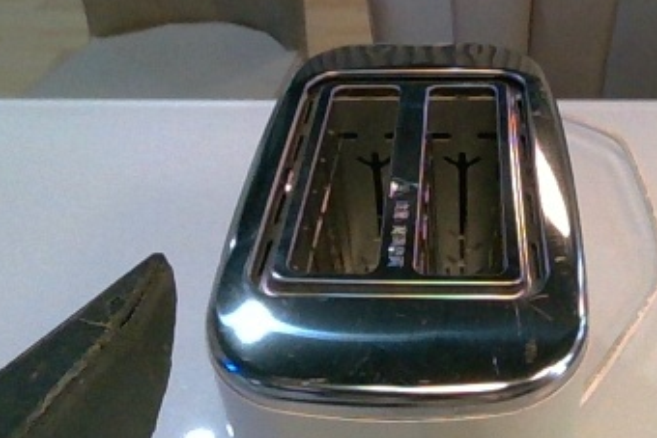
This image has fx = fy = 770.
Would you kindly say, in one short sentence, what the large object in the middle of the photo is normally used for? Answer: It is normally used for browning slices of bread.
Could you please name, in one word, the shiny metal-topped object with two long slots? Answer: Toaster
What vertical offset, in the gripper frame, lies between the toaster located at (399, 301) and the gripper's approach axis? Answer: down 13.9 cm
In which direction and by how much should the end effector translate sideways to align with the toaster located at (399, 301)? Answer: left 1.9 cm
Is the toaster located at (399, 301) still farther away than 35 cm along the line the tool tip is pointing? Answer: nope
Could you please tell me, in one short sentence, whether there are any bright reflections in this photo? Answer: Yes, there are bright glare spots on the shiny metal surface.
